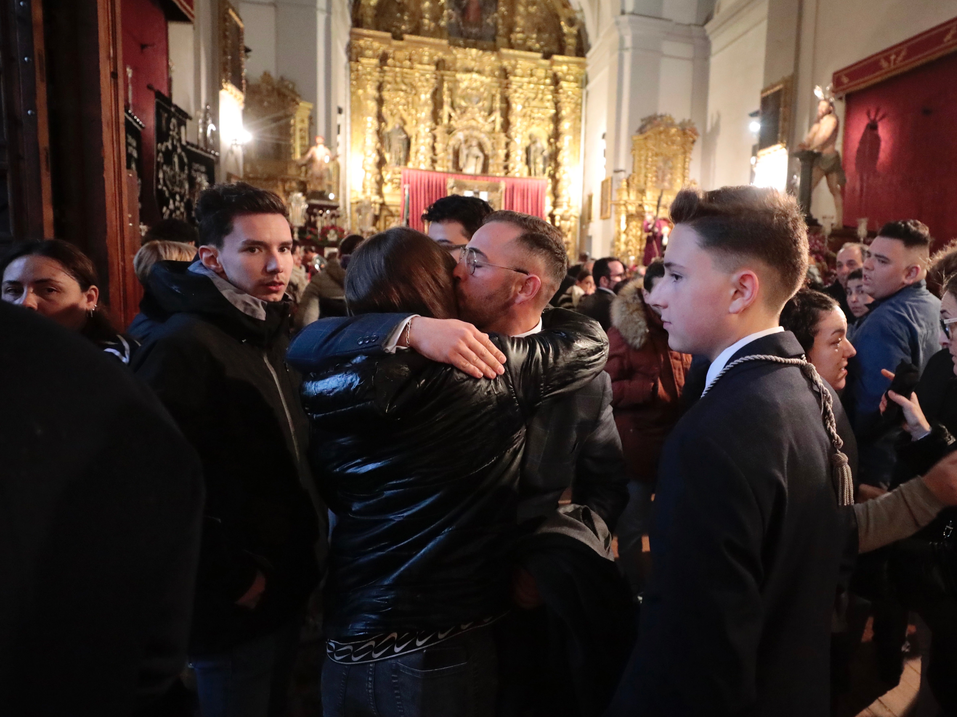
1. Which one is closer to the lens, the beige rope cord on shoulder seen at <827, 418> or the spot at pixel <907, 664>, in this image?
It looks like the beige rope cord on shoulder seen at <827, 418> is nearer.
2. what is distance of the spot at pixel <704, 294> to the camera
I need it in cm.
The spot at pixel <704, 294> sits about 127.8 centimeters away.
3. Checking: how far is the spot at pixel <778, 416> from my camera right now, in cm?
It's roughly 119.2 centimeters from the lens.
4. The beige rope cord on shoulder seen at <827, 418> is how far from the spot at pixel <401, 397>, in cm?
Just about 68.8 centimeters.
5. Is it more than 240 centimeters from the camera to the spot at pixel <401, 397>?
no
